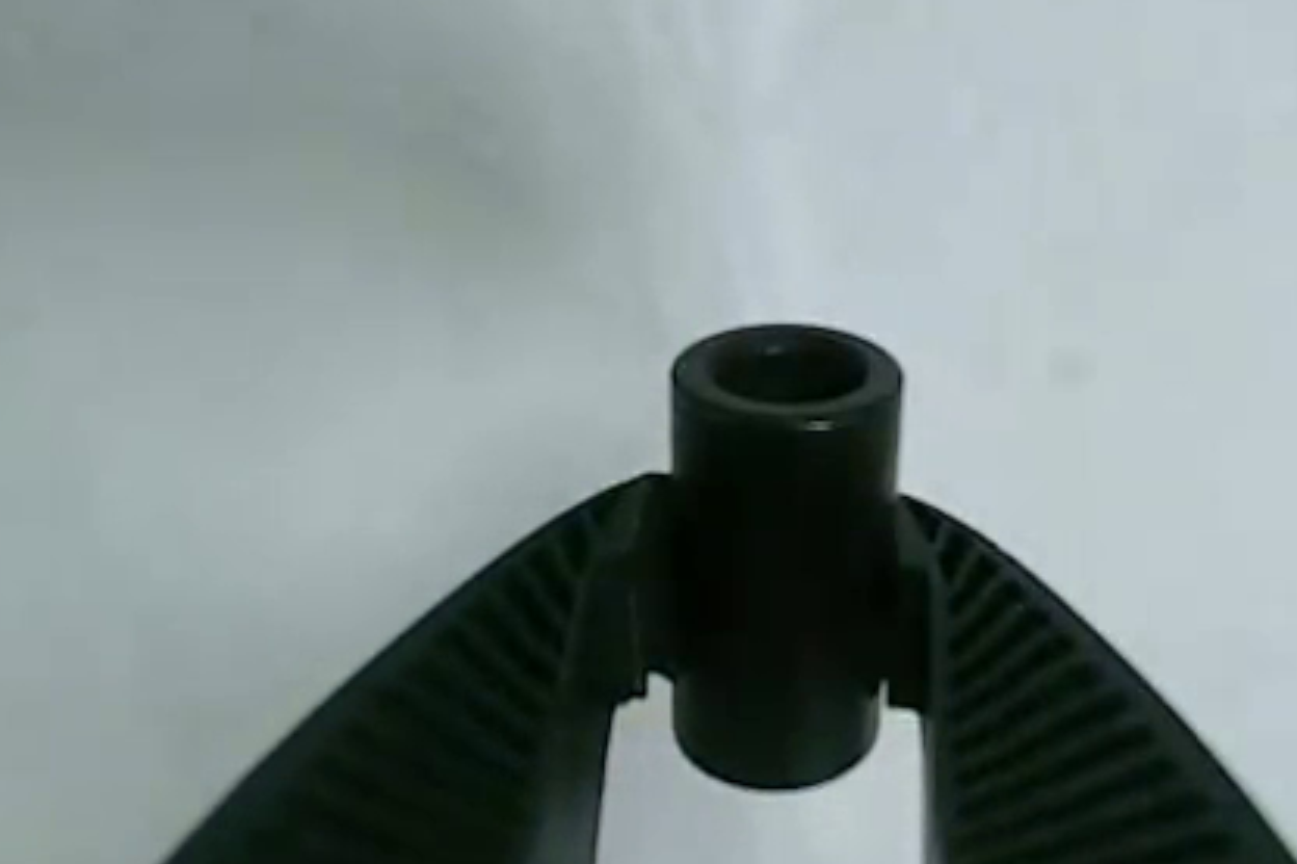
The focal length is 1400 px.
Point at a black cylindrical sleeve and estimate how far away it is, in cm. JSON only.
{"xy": [787, 419], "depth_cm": 12.1}
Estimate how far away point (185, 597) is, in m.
0.190
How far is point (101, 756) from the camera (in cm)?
19.6
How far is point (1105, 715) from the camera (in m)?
0.103
